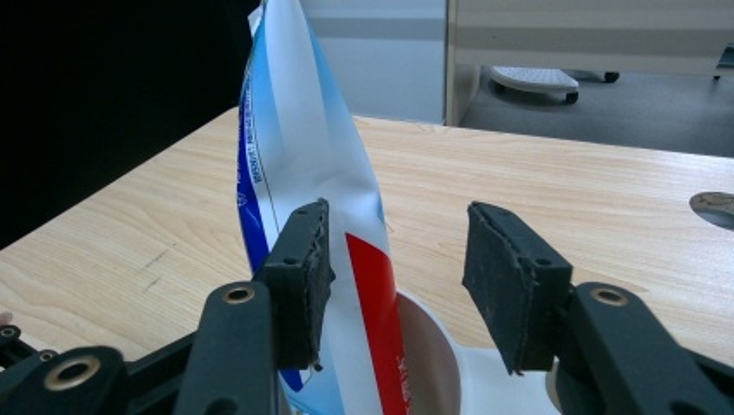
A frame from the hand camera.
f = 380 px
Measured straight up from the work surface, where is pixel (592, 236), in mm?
0
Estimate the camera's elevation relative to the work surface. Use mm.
204
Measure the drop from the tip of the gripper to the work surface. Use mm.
129
